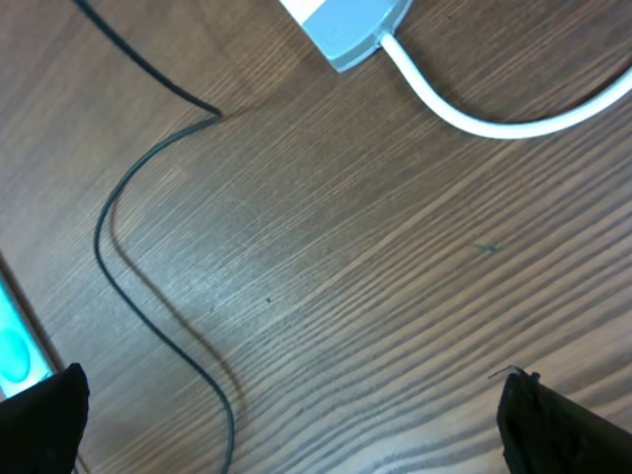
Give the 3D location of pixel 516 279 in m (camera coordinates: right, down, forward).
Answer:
(0.112, 0.024, 0.244)

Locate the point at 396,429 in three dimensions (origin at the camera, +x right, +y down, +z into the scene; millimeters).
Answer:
(50, 121, 271)

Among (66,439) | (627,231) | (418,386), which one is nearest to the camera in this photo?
(66,439)

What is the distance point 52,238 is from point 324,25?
27.9cm

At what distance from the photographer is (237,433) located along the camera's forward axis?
0.31 metres

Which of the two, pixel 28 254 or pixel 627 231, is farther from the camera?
pixel 28 254

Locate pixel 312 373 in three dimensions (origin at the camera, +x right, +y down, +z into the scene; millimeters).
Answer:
(-3, 91, 285)

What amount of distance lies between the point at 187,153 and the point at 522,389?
10.51 inches

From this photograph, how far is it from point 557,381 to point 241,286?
0.20 m

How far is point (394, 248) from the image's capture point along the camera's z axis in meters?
0.26

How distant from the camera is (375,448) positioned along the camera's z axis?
0.905 ft

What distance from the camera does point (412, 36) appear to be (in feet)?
0.82

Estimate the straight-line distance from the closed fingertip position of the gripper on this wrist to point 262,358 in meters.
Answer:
0.21

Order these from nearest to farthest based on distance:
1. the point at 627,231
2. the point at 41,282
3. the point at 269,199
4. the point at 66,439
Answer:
1. the point at 66,439
2. the point at 627,231
3. the point at 269,199
4. the point at 41,282

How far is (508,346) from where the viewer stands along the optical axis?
0.25 m

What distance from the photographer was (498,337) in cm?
24.9

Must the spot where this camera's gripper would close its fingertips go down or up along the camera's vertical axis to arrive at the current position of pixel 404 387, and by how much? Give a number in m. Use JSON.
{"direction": "down", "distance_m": 0.059}

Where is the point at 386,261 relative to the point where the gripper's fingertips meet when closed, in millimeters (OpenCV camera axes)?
(48, -20, 170)

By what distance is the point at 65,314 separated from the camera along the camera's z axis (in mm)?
349

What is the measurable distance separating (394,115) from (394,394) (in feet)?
0.56

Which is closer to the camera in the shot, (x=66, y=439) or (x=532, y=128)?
(x=66, y=439)

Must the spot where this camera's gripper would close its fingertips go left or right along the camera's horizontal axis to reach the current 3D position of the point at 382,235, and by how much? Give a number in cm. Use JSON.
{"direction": "right", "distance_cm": 4.5}

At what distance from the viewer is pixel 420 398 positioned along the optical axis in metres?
0.27

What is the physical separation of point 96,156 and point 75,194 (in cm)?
3.8

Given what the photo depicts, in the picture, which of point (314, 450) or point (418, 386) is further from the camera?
point (314, 450)

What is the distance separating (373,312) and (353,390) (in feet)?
0.18

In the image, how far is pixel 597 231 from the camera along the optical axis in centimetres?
23.0
